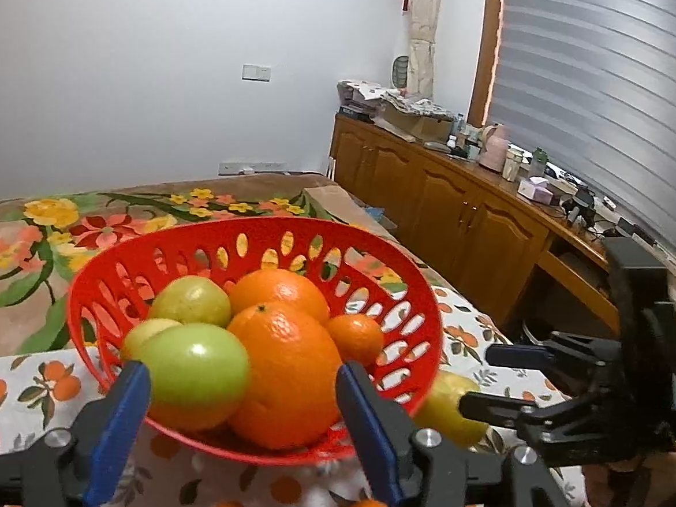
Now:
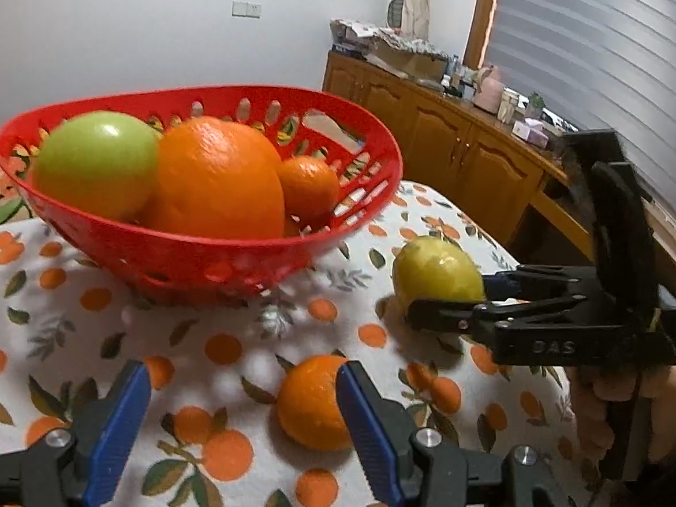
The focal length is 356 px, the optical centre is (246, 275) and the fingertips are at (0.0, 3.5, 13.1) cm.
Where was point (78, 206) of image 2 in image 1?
[183, 428]
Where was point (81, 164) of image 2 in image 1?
[189, 396]
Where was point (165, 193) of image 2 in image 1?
[251, 392]
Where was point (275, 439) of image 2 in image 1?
out of view
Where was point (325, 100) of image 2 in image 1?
[365, 236]
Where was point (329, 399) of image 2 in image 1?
out of view
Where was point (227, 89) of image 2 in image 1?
[271, 221]
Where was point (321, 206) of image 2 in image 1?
[369, 359]
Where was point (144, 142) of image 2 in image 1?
[241, 368]
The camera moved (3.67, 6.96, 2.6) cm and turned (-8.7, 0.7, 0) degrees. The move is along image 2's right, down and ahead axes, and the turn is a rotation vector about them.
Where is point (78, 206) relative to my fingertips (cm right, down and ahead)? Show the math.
Same point in image 1: (183, 428)
Lens distortion: too large to triangulate
Estimated depth ~ 12.5 cm
Right of the camera ~ -6.5 cm
Down from the camera ~ -2.7 cm
Offset = (right, down, depth) - fingertips = (-6.5, -2.7, 12.5) - (0.0, 3.5, 13.1) = (-6.5, -6.2, -0.6) cm
Would closing now pinch that exact spot? no
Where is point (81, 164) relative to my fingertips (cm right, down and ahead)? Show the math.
Same point in image 1: (189, 396)
Lens distortion: too large to triangulate
Estimated depth ~ 11.9 cm
Right of the camera ~ -6.2 cm
Down from the camera ~ -4.2 cm
Offset = (right, down, depth) - fingertips = (-6.2, -4.2, 11.9) - (0.0, 3.5, 13.1) = (-6.2, -7.7, -1.2) cm
Would closing now pinch that exact spot? no
